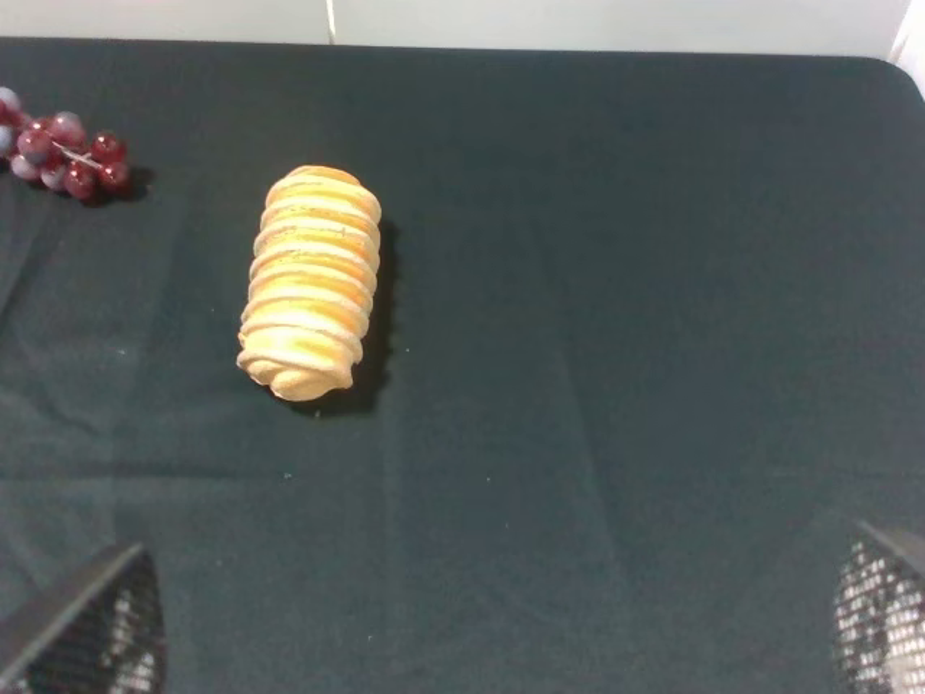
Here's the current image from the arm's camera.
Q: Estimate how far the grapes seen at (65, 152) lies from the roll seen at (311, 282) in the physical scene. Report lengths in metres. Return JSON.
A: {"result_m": 0.185}
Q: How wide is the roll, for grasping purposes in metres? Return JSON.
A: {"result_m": 0.065}
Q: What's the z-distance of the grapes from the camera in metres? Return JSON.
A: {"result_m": 0.499}
